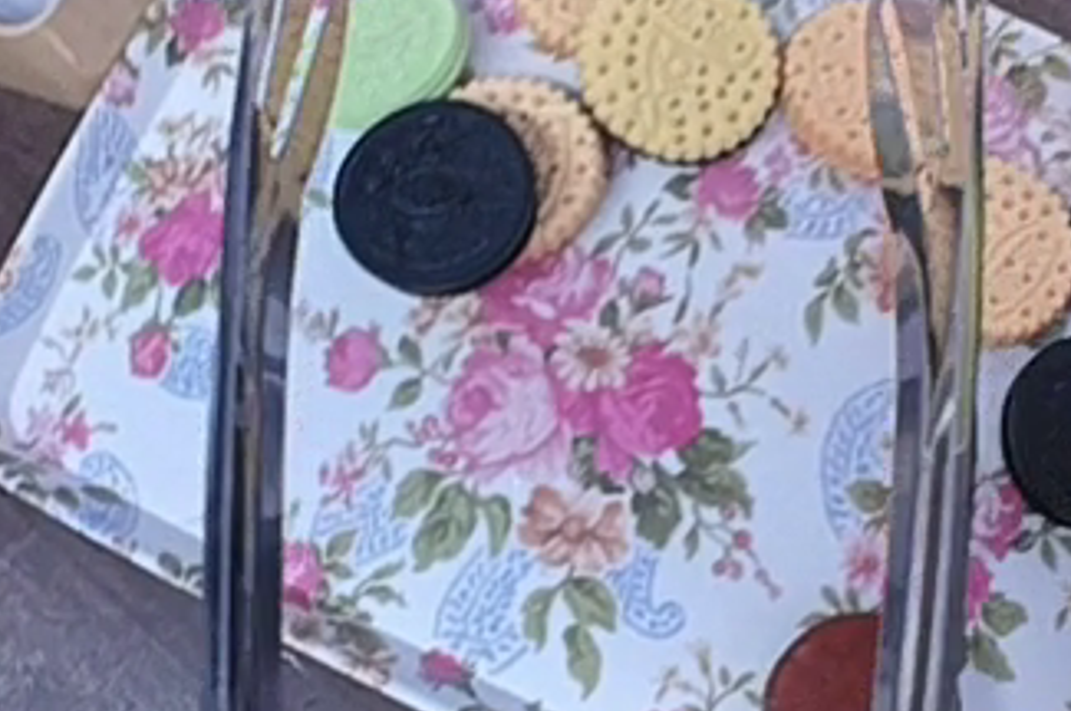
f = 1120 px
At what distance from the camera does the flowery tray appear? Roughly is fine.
25 cm
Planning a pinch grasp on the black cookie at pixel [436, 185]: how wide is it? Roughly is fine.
5 cm
